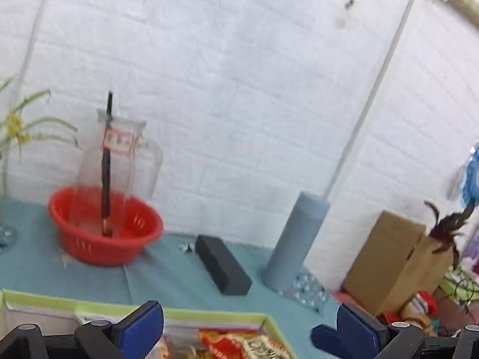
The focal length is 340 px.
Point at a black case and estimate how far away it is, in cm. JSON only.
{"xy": [222, 270], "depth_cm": 55.2}
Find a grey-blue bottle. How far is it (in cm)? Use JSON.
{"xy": [296, 243], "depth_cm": 58.9}
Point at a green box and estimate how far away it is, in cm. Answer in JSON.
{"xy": [22, 299], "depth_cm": 23.5}
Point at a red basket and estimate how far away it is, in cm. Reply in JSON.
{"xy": [104, 250], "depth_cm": 43.8}
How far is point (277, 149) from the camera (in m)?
0.667
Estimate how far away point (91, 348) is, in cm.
8.0
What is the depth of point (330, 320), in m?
0.591
